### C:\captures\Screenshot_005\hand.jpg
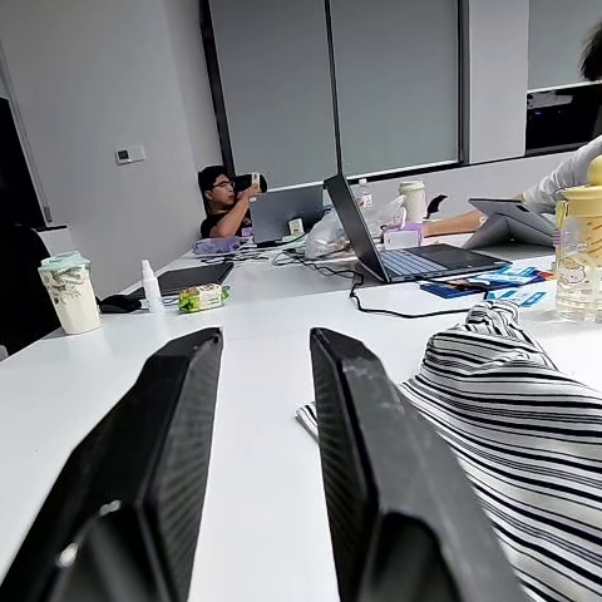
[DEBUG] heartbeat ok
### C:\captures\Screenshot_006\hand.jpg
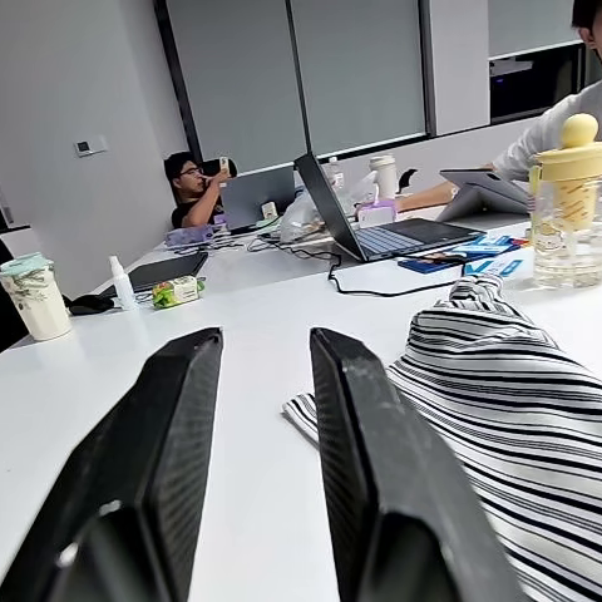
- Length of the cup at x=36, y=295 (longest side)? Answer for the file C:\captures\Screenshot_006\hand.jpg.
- About 0.151 m, I think.
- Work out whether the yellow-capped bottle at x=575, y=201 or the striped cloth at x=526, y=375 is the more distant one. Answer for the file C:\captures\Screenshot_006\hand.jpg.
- the yellow-capped bottle
